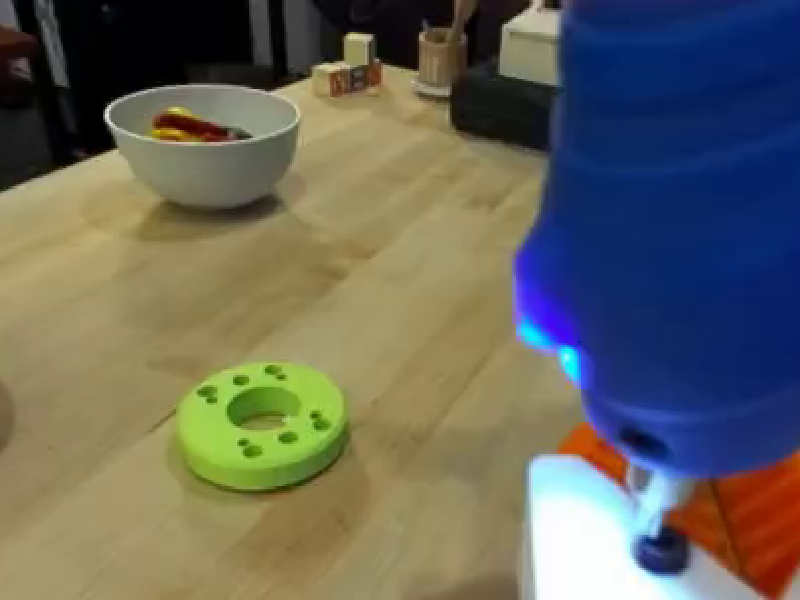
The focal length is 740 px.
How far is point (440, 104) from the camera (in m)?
0.928
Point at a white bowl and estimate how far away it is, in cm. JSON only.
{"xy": [205, 173], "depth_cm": 57.0}
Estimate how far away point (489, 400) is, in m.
0.454
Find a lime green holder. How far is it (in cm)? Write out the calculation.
Position in the image: (254, 459)
Opposite edges: (179, 426), (347, 426)
Apparent span = 347 − 179 = 168 px
Physical span ≈ 8.5 cm
Distance = focal length × physical span / apparent span = 740 × 8.5 / 168 = 37.4 cm
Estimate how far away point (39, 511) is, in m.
0.352
